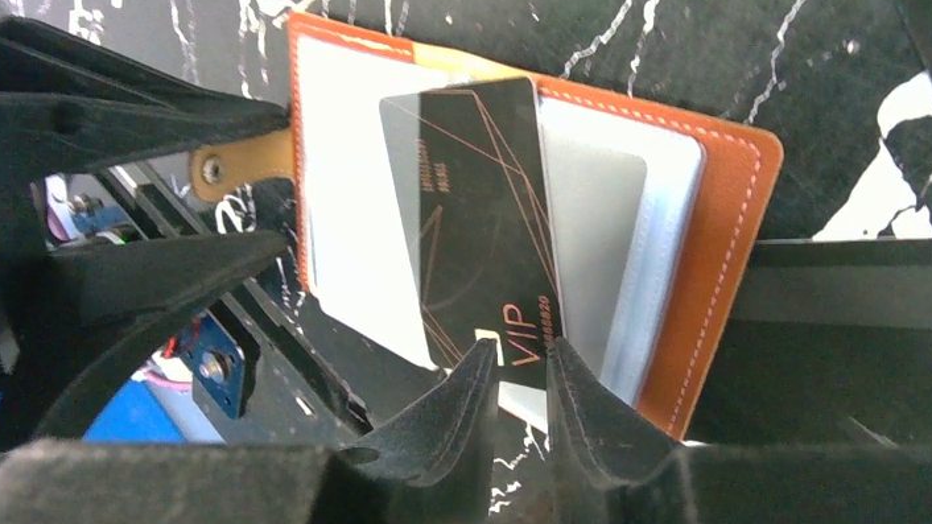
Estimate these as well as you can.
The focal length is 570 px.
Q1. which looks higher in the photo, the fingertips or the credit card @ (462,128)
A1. The credit card @ (462,128) is higher in the photo.

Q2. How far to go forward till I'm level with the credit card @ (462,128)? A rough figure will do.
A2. Approx. 0.05m.

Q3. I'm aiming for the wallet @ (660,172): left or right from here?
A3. From what I can see, right.

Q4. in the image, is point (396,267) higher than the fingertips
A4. Yes.

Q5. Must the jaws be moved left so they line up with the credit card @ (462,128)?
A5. yes

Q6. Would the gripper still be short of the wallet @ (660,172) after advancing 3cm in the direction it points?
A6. no

